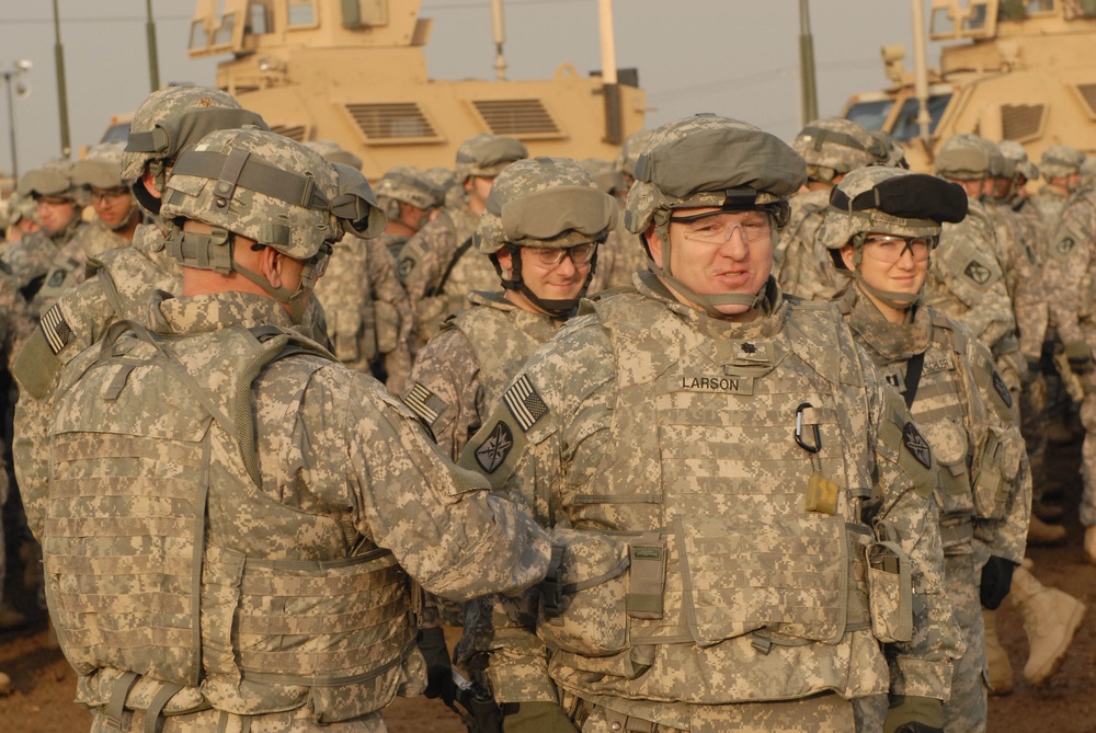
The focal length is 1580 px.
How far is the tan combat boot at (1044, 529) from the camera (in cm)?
1040.6
